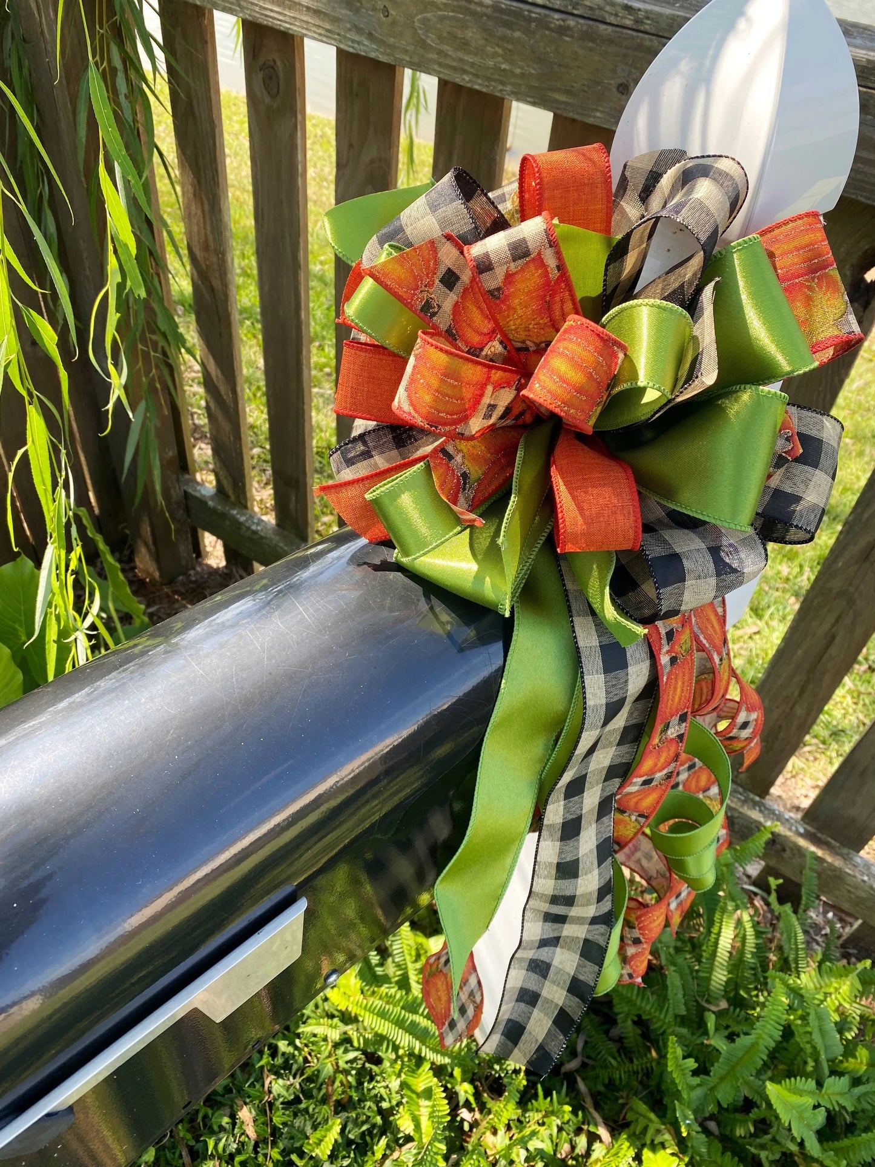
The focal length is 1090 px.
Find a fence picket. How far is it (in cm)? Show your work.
Pixel: (281, 261)
Endpoints: (270, 31), (306, 542)
Apparent size = sqrt((306 - 270)^2 + (542 - 31)^2) = 512 px
Physical size ≈ 69.9 cm
Distance = focal length * physical size / apparent size = 1090 * 69.9 / 512 = 148.8 cm
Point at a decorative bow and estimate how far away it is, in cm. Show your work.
Pixel: (605, 489)
Endpoints: (550, 1063), (591, 146)
Apparent size = sqrt((591 - 550)^2 + (1063 - 146)^2) = 918 px
Physical size ≈ 65.6 cm
Distance = focal length * physical size / apparent size = 1090 * 65.6 / 918 = 77.9 cm
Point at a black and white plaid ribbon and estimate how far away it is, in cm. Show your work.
Pixel: (574, 849)
Endpoints: (536, 1071), (574, 576)
Apparent size = sqrt((574 - 536)^2 + (1071 - 576)^2) = 496 px
Physical size ≈ 40.6 cm
Distance = focal length * physical size / apparent size = 1090 * 40.6 / 496 = 89.2 cm
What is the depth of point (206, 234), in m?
1.56
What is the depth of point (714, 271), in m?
0.74
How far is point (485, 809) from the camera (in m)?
0.80
